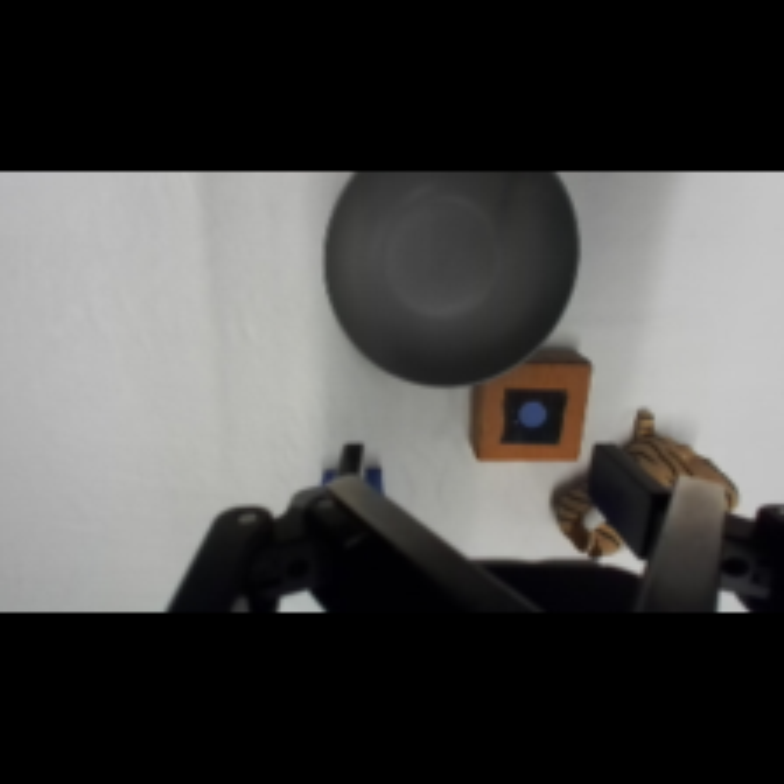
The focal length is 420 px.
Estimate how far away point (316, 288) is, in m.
0.37
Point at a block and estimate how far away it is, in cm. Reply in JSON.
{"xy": [533, 411], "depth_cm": 35.7}
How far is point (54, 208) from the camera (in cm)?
35.0
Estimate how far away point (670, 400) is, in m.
0.39
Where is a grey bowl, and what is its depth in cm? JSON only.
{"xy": [439, 278], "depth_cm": 35.8}
